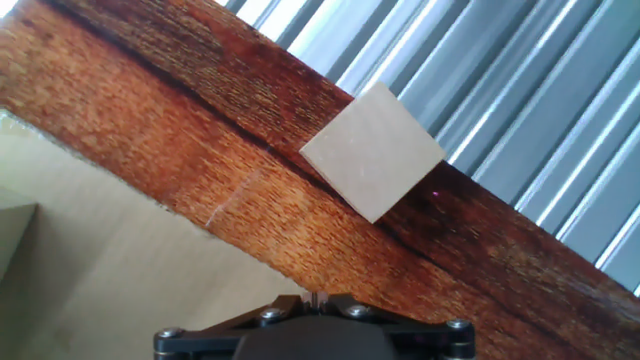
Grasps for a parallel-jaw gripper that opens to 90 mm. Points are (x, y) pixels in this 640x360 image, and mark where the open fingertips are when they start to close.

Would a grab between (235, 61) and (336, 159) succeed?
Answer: No

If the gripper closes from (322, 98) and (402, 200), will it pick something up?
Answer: Yes

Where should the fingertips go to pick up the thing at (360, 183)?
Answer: [[314, 196], [410, 107]]

